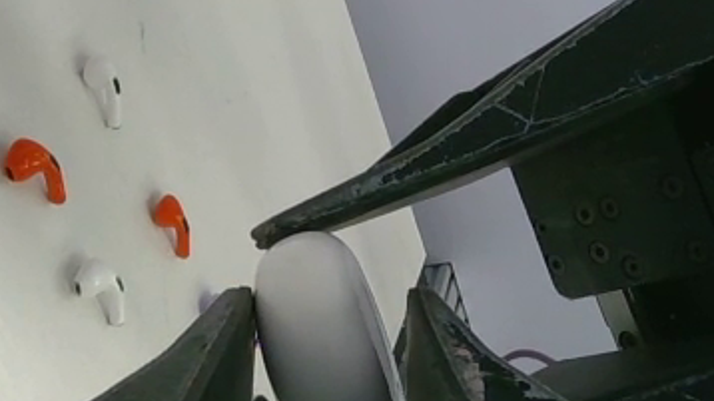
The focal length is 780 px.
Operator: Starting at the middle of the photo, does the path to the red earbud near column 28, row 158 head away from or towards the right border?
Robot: away from
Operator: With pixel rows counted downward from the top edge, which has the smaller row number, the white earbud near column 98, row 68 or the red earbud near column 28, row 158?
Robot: the white earbud
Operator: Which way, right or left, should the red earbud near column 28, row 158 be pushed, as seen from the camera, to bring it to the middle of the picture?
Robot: right
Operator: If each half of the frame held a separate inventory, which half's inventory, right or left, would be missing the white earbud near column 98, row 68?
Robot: right
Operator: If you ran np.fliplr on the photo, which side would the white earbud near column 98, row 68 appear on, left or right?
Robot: right
